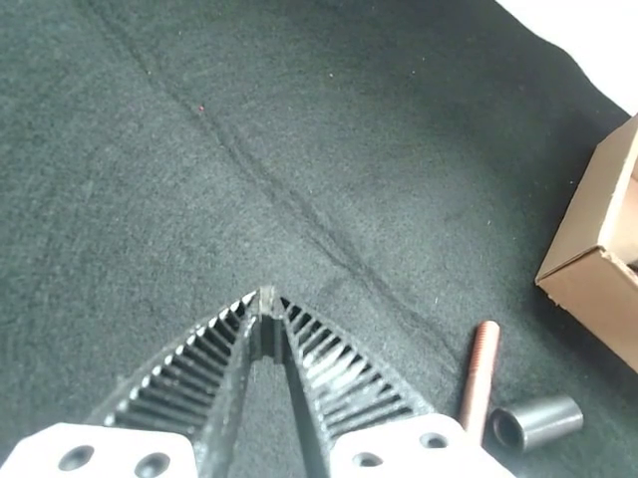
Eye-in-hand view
Of the surface at column 31, row 78 and the surface at column 32, row 327, the one farther from the camera is the surface at column 31, row 78.
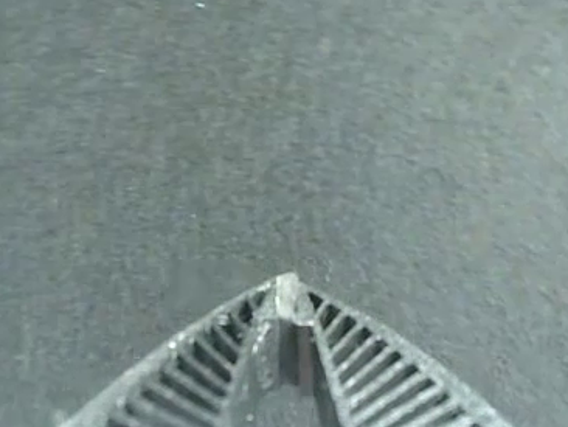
Of the surface at column 300, row 219 and the surface at column 561, row 345, the one farther from the camera is the surface at column 300, row 219.
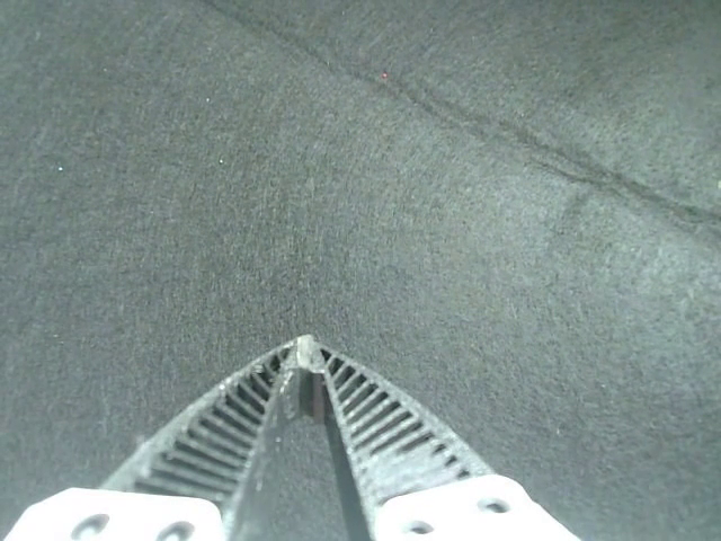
Of the surface at column 714, row 453 and the surface at column 673, row 81, the one farther from the camera is the surface at column 673, row 81.
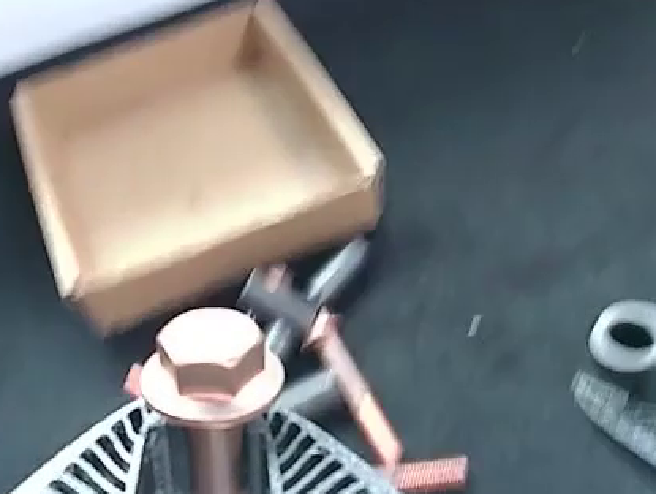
Of the surface at column 86, row 260 and the surface at column 222, row 423, the one farther from the camera is the surface at column 86, row 260.
